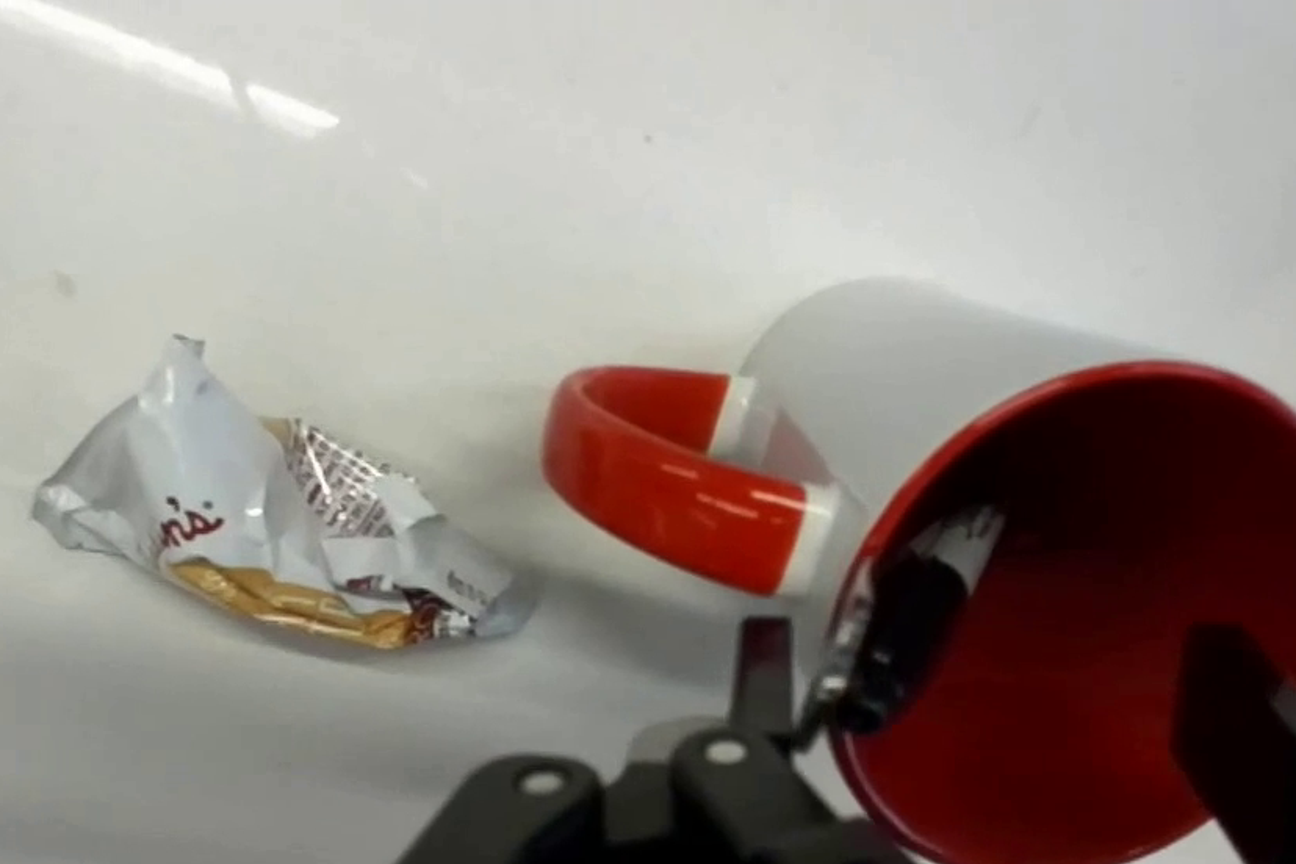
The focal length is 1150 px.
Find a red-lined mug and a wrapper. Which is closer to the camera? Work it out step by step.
Red-lined mug: pixel (916, 403), depth ≈ 17.6 cm
Wrapper: pixel (235, 501), depth ≈ 20.7 cm
Depths: 17.6 < 20.7
Closer: red-lined mug
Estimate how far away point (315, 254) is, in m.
0.228
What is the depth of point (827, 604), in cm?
16.8
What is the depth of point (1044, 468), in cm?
22.5
